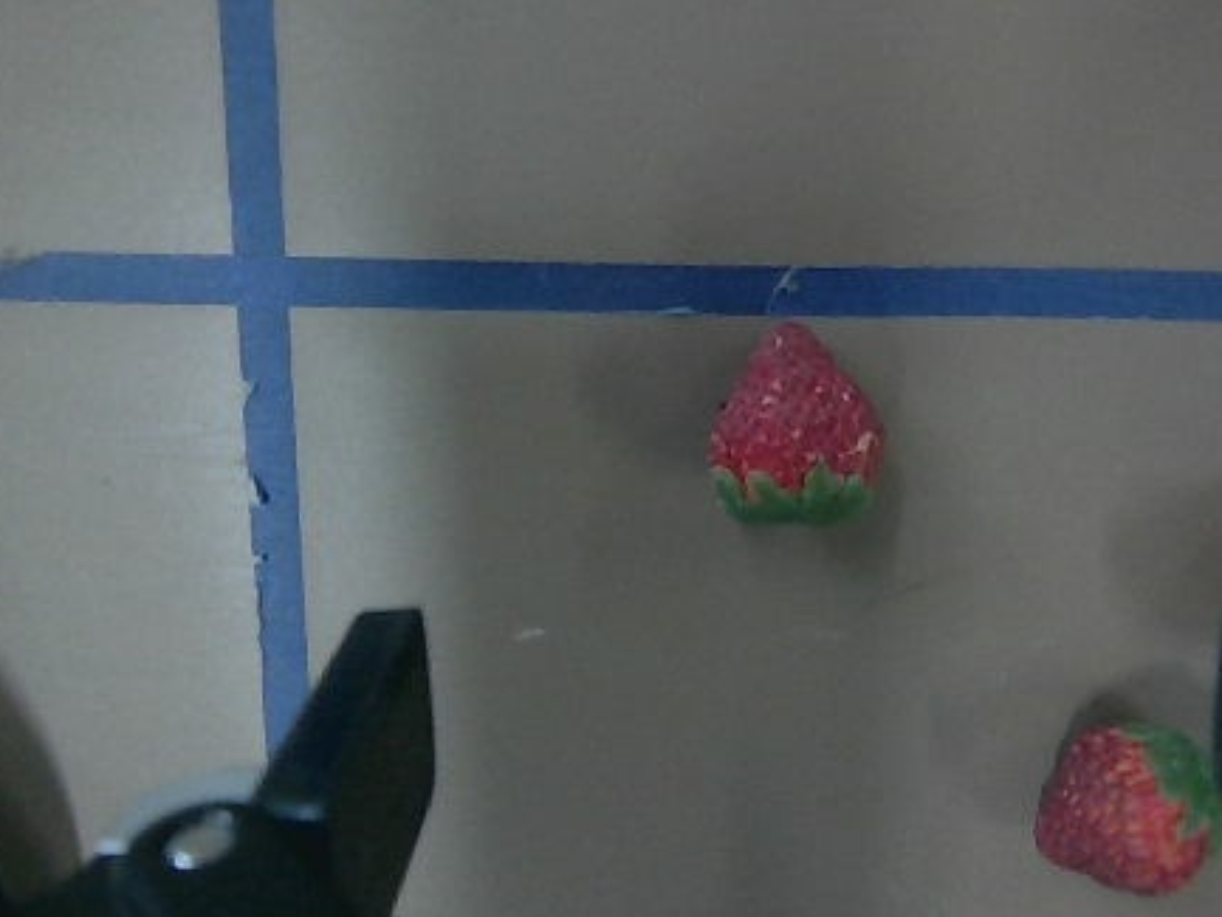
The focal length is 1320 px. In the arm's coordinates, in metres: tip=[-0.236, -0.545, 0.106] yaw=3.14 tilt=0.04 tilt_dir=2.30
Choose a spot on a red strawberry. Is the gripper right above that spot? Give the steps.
Red strawberry: at (800, 438)
Where the gripper would land: (791, 458)
Offset right in the picture ≈ 0.002 m
Offset up in the picture ≈ 0.003 m
Picture right, in the arm's axes = (cos(yaw), sin(yaw)) = (cos(3.14), sin(3.14)) = (-1.000, 0.002)
Picture up, in the arm's axes = (-sin(yaw), cos(yaw)) = (-0.002, -1.000)
Move = offset right × picture right + offset up × picture up = 0.002 × (-1.000, 0.002) + 0.003 × (-0.002, -1.000) = (-0.002, -0.003) m
Goal = tip + move = (-0.236, -0.545) + (-0.002, -0.003) = (-0.238, -0.548) m
Distance to move = √((-0.002)² + (-0.003)²) = 0.004 m
Lined up (within 0.02 m)? 0.004 < 0.02, so yes
